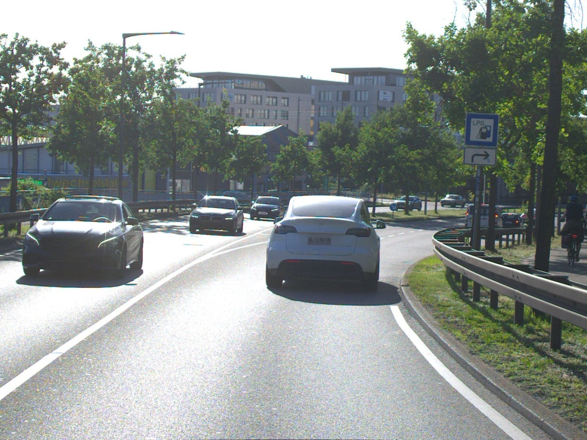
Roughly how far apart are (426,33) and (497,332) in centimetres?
1406

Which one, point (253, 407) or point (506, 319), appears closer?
point (253, 407)

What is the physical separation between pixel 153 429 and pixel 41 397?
151cm

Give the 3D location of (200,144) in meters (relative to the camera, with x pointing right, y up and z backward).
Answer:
(-5.84, 4.74, -79.18)

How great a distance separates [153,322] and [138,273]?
26.3ft

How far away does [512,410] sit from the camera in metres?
9.39

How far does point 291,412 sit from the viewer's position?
9.11 m

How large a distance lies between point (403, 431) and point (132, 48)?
192 ft

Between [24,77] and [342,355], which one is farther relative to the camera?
[24,77]

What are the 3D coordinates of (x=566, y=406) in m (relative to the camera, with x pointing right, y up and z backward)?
(1.97, -1.34, -9.11)

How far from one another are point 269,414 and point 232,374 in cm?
219

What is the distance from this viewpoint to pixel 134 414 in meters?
8.89

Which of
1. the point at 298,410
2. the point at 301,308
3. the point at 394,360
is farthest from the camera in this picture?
the point at 301,308

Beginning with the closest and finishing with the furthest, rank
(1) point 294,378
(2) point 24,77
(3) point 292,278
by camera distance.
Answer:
(1) point 294,378
(3) point 292,278
(2) point 24,77

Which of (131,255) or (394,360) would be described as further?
(131,255)

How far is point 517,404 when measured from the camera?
30.8 ft

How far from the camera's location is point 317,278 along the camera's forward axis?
67.1 ft

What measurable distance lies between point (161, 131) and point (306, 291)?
4246cm

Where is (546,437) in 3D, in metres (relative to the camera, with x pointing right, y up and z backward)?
(1.67, -1.42, -8.28)

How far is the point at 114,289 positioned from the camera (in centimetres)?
2023

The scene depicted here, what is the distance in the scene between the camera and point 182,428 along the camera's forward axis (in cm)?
848

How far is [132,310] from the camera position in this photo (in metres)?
16.8

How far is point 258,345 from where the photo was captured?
1334 centimetres
